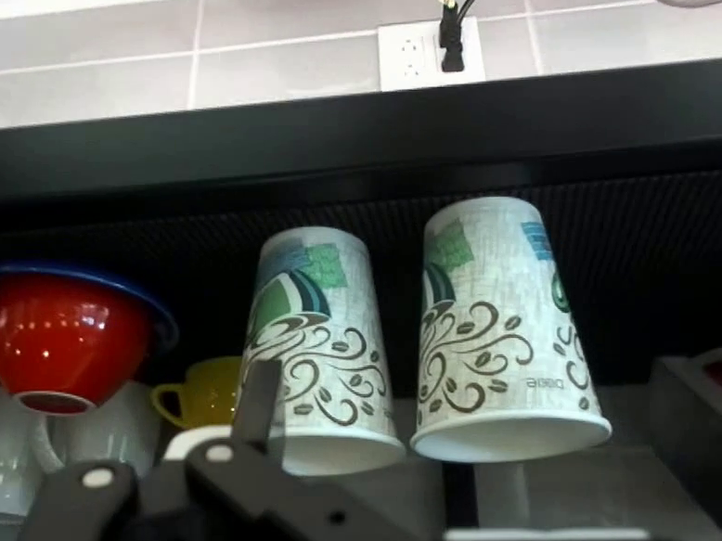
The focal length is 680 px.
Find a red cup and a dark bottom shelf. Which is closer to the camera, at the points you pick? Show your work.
Red cup: at (70, 338), depth ≈ 36.8 cm
Dark bottom shelf: at (339, 138), depth ≈ 31.8 cm
Depths: 31.8 < 36.8
Answer: dark bottom shelf
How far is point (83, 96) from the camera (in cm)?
79.5
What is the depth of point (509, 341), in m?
0.285
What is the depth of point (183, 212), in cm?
33.8
